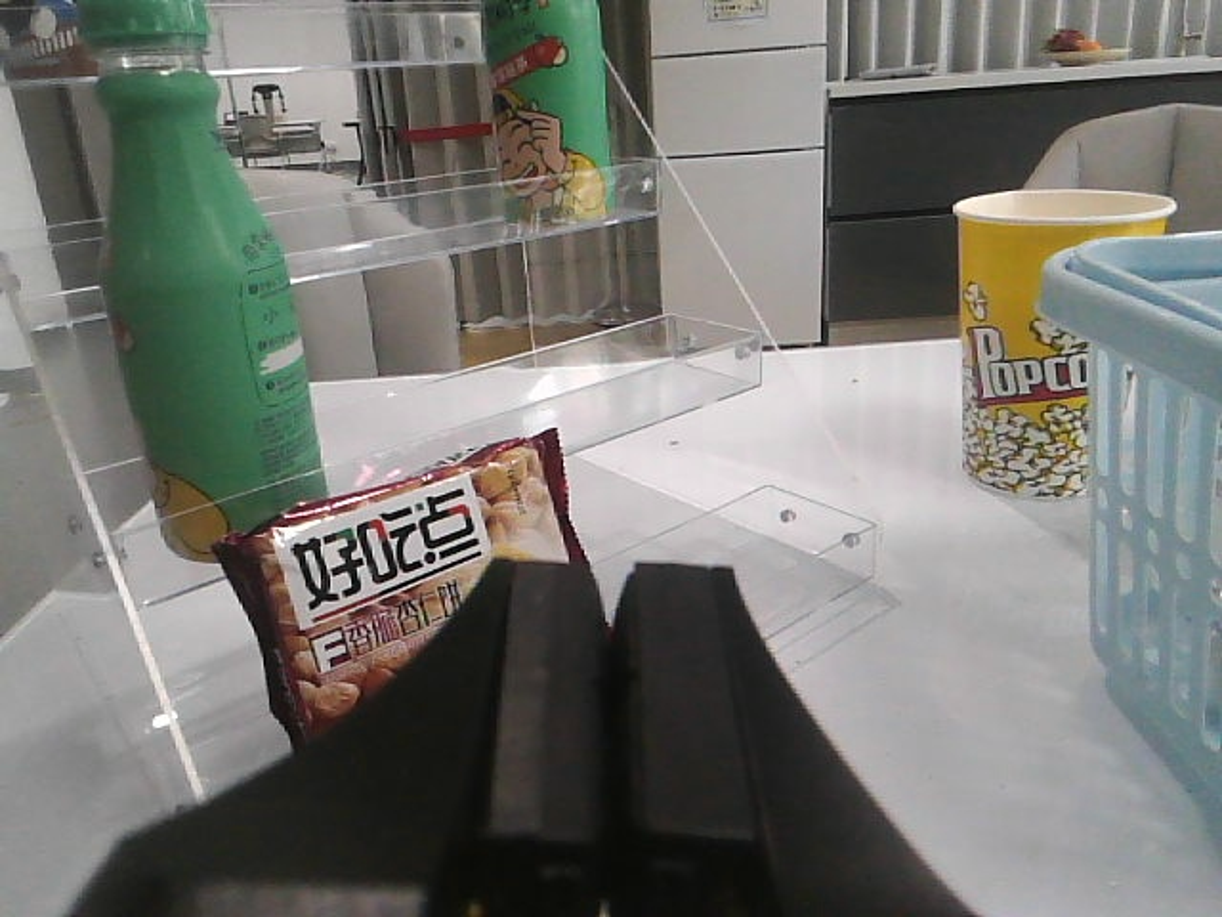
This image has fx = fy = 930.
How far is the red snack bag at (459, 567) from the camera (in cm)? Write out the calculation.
Physical span ≈ 13.1 cm
Edge pixels: (259, 639), (572, 527)
Span in the image = √((572 - 259)² + (639 - 527)²) = 332 px
Depth = focal length · physical span / span in the image = 930 · 13.1 / 332 = 36.7 cm
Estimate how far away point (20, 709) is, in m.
0.457
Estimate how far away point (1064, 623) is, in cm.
46.5
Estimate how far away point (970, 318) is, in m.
0.582
